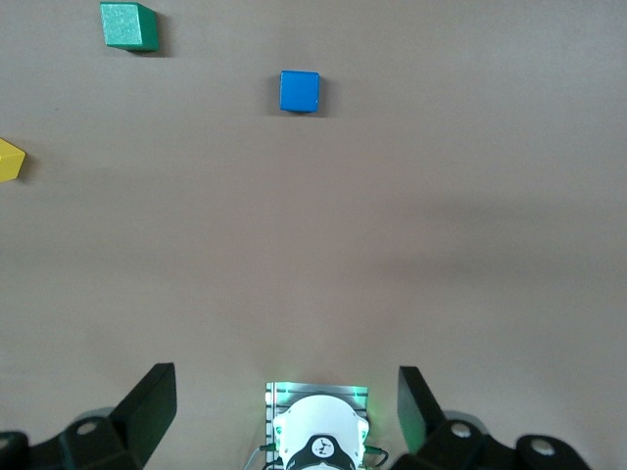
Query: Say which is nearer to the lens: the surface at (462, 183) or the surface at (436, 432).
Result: the surface at (436, 432)
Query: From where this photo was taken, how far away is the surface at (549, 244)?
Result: 0.623m
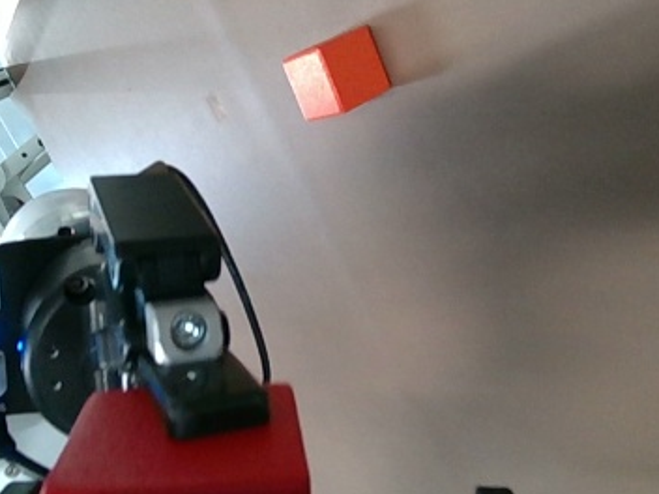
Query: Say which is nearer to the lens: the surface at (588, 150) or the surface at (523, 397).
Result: the surface at (588, 150)
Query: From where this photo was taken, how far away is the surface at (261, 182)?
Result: 0.747m
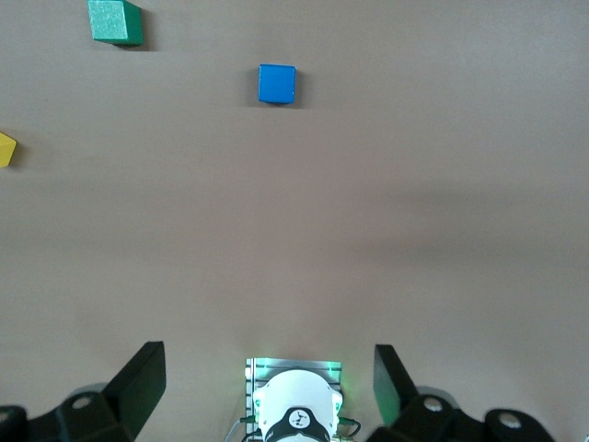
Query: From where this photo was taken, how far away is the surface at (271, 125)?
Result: 0.568m
